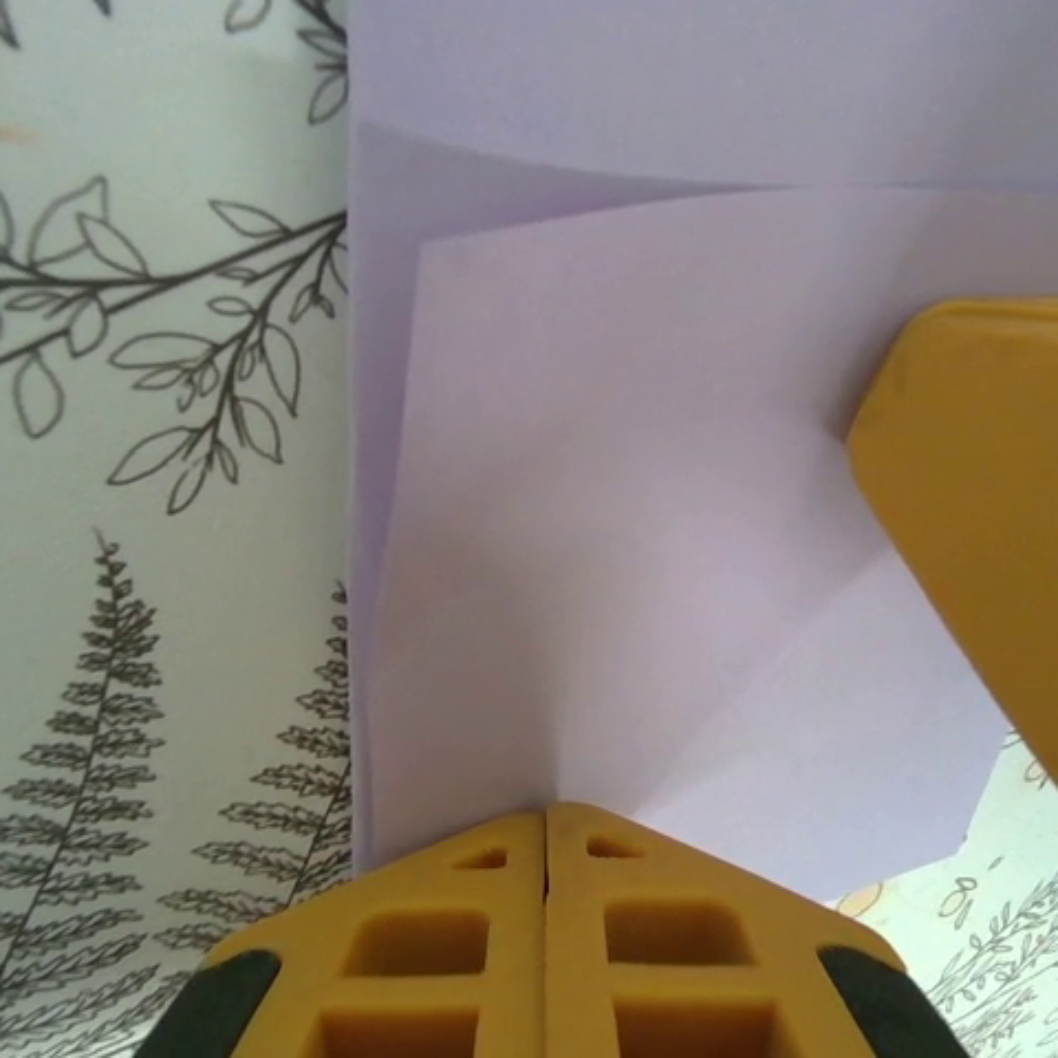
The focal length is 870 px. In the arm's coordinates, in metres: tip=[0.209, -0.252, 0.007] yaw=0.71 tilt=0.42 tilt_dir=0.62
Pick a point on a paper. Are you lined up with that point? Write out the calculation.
Paper: pixel (653, 616)
Going straight down, the gripper lands at: (540, 842)
Offset right in the picture: about 0.012 m
Offset up in the picture: about 0.026 m
Picture right, in the arm's axes = (cos(yaw), sin(yaw)) = (cos(0.71), sin(0.71)) = (0.758, 0.652)
Picture up, in the arm's axes = (-sin(yaw), cos(yaw)) = (-0.652, 0.758)
Move = offset right * picture right + offset up * picture up = 0.012 * (0.758, 0.652) + 0.026 * (-0.652, 0.758) = (-0.008, 0.028) m
New position = tip + move = (0.209, -0.252) + (-0.008, 0.028) = (0.201, -0.224) m
Length of the move = sqrt((-0.008)^2 + 0.028^2) = 0.029 m
Lined up (within 0.02 m)? 0.029 >= 0.02, so no
